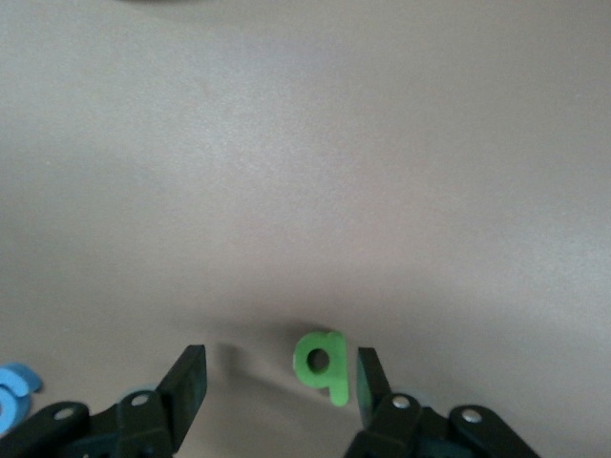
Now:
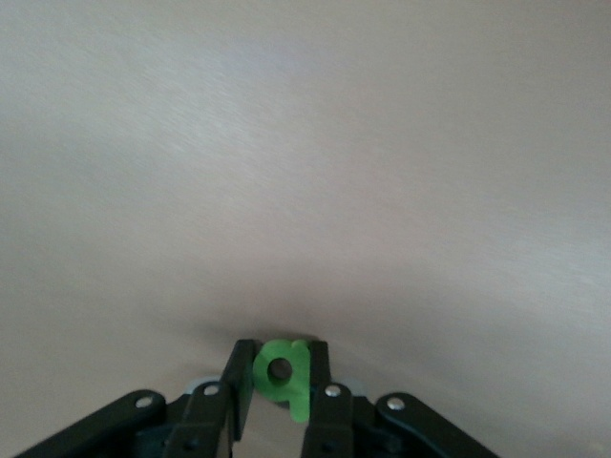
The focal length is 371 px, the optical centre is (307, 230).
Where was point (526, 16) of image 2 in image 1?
[573, 35]
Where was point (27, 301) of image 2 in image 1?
[117, 311]
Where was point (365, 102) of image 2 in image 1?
[423, 120]
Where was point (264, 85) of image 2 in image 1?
[330, 108]
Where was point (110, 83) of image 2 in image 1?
[189, 111]
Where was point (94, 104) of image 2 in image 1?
[174, 130]
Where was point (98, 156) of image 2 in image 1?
[180, 177]
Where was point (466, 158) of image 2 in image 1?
[519, 169]
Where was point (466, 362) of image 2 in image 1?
[525, 360]
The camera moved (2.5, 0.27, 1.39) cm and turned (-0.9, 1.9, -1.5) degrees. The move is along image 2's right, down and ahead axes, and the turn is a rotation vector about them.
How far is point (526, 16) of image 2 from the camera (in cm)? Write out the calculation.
Match in image 1: (573, 35)
Lens distortion: small
Corrected for the turn = (573, 35) rotated by (0.9, -1.9, 1.5) degrees = (562, 39)
Shift in x = 562 - 526 = 36 px
Pixels from centre = 562 - 307 = 255 px
Depth = (focal length * move right - pixels from centre * move ahead) / shift = (371 * 2.5 - 255 * 1.39) / 36 = (927.5 - 354.45) / 36 = 573.05 / 36 = 15.9 cm
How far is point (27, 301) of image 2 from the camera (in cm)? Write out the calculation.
Match in image 1: (117, 311)
Lens distortion: small
Corrected for the turn = (117, 311) rotated by (0.9, -1.9, 1.5) degrees = (100, 301)
Shift in x = 100 - 27 = 73 px
Pixels from centre = 100 - 307 = -207 px
Depth = (focal length * move right - pixels from centre * move ahead) / shift = (371 * 2.5 - (-207) * 1.39) / 73 = (927.5 - (-287.73)) / 73 = 1215.23 / 73 = 16.6 cm
